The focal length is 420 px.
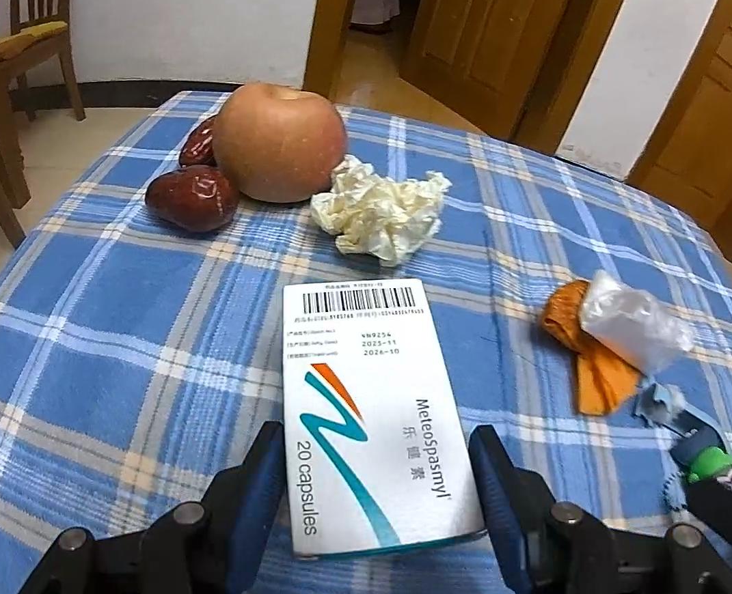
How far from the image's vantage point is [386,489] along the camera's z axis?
9.8cm

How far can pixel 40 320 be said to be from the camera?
0.155 m

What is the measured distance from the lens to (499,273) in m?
0.224

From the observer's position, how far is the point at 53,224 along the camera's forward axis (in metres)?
0.195

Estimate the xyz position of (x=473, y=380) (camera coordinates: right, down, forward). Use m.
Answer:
(0.047, 0.036, 0.175)

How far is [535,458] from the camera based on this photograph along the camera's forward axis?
6.04 inches

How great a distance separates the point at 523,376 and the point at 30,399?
0.219 m

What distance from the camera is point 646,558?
58 mm

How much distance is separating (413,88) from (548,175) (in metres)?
1.960

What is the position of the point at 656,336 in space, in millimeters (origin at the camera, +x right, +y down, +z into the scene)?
(136, 16, 162)

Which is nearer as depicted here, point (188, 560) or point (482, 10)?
point (188, 560)

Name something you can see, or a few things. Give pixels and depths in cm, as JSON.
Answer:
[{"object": "orange wrapper", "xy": [594, 365], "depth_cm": 17.8}, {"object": "crumpled tissue", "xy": [383, 208], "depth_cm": 17.6}, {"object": "apple", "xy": [280, 143], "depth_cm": 19.6}, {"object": "white medicine box", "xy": [369, 392], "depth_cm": 11.6}]

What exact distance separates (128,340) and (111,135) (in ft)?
5.199

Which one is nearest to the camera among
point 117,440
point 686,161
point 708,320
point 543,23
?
point 117,440

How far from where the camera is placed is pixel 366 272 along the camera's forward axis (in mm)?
208

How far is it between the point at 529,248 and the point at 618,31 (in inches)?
56.09

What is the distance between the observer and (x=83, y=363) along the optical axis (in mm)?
147

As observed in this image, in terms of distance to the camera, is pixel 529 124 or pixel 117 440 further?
pixel 529 124
